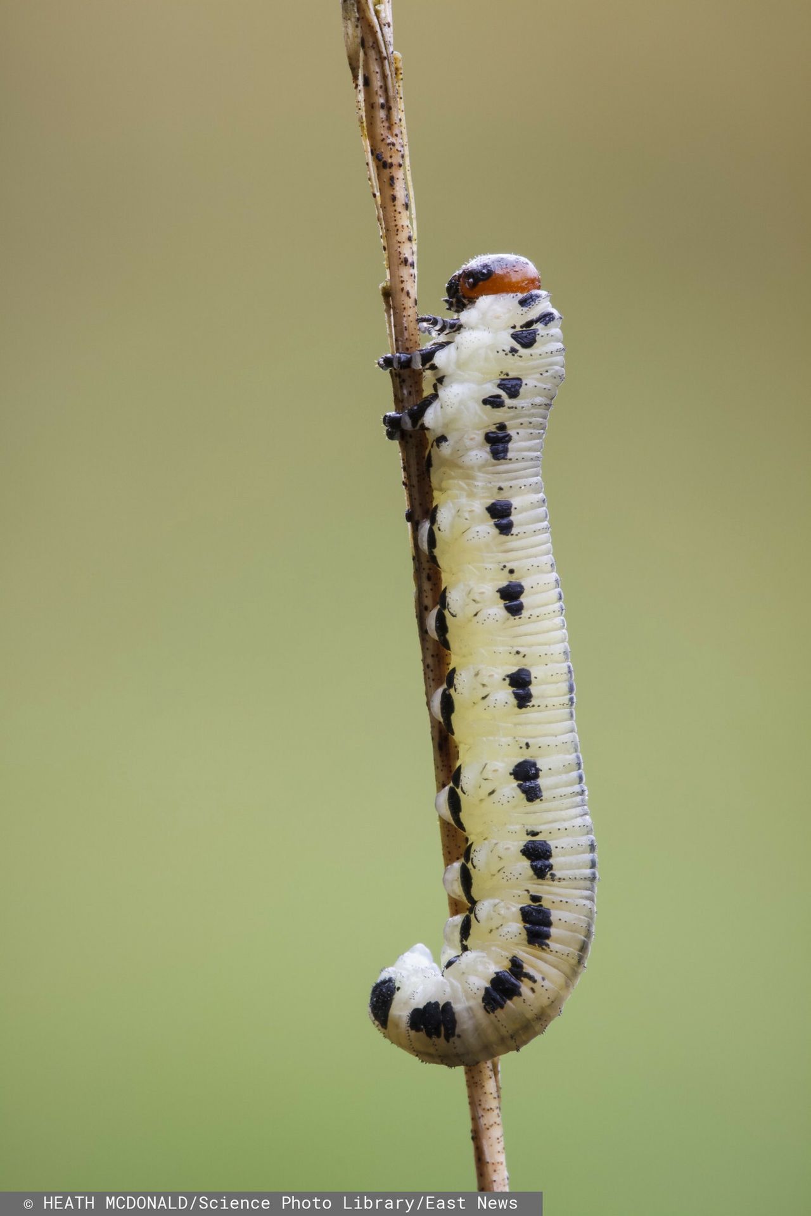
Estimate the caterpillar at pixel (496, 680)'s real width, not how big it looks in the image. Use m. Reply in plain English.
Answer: The physical width of the caterpillar at pixel (496, 680) comes out to 0.003 metres.
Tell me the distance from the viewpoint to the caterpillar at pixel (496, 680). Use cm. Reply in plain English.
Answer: The camera is separated from the caterpillar at pixel (496, 680) by 4.7 centimetres.
